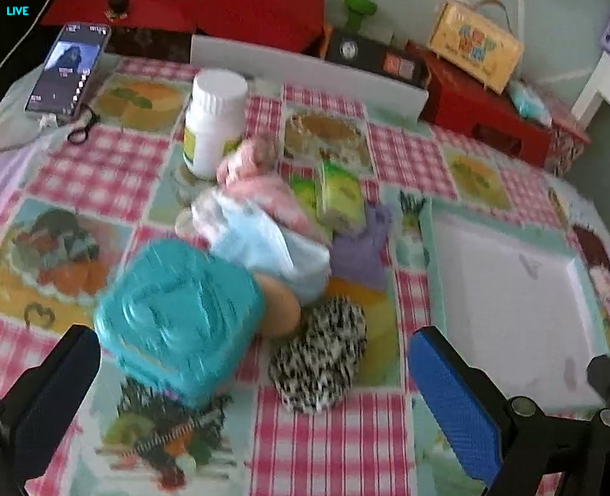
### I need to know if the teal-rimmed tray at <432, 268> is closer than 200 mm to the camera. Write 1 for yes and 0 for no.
0

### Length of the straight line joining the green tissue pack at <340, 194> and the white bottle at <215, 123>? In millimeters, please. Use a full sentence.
The actual distance between the green tissue pack at <340, 194> and the white bottle at <215, 123> is close to 129 mm.

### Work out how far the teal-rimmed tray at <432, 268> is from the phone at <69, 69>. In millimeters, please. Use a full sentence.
distance from the teal-rimmed tray at <432, 268> to the phone at <69, 69> is roughly 484 mm

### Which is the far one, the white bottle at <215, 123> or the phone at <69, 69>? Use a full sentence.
Of the white bottle at <215, 123> and the phone at <69, 69>, the one farther from the camera is the phone.

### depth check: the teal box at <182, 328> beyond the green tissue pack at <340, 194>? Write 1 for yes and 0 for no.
0

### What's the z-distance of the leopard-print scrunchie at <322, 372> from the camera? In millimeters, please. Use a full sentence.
The distance from the camera to the leopard-print scrunchie at <322, 372> comes out to 244 mm.

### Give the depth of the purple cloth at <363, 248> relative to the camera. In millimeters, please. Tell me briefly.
The depth of the purple cloth at <363, 248> is 334 mm.

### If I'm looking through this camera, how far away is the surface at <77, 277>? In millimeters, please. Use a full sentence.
The picture puts the surface at <77, 277> at a depth of 250 mm.

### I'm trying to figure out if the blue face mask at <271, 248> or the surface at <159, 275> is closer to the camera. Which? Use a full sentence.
For the blue face mask at <271, 248> versus the surface at <159, 275>, closer to the camera is the surface at <159, 275>.

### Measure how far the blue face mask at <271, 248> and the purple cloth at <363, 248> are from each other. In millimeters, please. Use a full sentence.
The purple cloth at <363, 248> lies at a distance from the blue face mask at <271, 248> of about 126 mm.

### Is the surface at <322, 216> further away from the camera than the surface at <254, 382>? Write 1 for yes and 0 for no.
1

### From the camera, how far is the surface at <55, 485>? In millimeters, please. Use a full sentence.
From the look of it, the surface at <55, 485> is 158 mm from the camera.

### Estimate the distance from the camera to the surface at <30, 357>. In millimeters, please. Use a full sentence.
In camera coordinates, the surface at <30, 357> has a depth of 202 mm.

